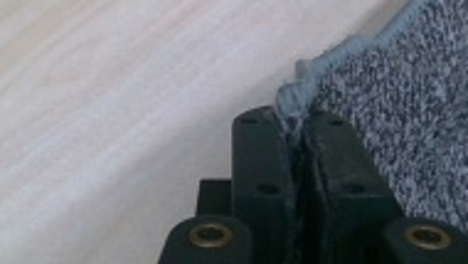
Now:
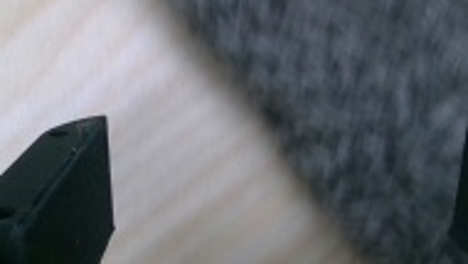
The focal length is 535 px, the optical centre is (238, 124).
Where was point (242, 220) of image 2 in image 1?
out of view
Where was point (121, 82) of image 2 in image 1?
hidden
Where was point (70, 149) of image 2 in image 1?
on the gripper
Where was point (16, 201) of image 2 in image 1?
on the gripper
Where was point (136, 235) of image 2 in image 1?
out of view
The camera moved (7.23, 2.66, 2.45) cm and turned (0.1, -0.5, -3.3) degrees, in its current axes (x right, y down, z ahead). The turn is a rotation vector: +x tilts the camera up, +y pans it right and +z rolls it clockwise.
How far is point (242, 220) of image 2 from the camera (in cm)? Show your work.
Match in image 1: out of view, so can't triangulate
Depth ≈ 13.1 cm
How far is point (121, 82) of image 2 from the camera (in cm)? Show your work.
Match in image 1: hidden, so can't triangulate
Depth ≈ 14.1 cm
